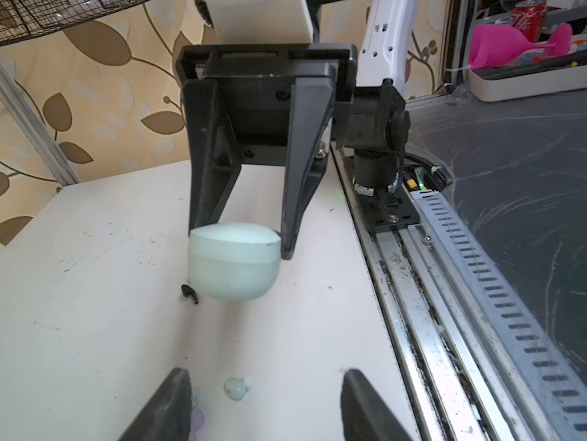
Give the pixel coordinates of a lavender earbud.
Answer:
(196, 425)

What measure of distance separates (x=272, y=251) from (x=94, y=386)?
0.331 m

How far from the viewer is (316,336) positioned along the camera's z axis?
0.319 m

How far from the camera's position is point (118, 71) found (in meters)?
0.646

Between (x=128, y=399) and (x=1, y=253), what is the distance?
0.513m

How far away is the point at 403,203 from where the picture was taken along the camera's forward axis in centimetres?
43.7

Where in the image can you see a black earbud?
[190, 294]

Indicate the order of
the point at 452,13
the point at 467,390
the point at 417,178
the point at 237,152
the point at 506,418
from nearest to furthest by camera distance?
the point at 237,152, the point at 506,418, the point at 467,390, the point at 417,178, the point at 452,13

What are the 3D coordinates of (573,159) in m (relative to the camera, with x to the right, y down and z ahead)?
(0.397, -0.082, 0.456)

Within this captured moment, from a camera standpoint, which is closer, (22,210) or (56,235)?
(56,235)

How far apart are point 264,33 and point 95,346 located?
39.0 centimetres

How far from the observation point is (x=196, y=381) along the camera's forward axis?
0.298m

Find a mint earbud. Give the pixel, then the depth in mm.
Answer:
[235,388], 289 mm

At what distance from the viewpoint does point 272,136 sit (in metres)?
0.190

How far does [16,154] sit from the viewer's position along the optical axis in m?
0.646

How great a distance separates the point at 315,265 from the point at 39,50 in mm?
767

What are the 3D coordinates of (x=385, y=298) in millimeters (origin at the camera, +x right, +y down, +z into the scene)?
(101, 82, 341)

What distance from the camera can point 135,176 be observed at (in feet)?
2.278

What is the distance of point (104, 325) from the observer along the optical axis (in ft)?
1.218

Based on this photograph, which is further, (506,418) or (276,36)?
(506,418)
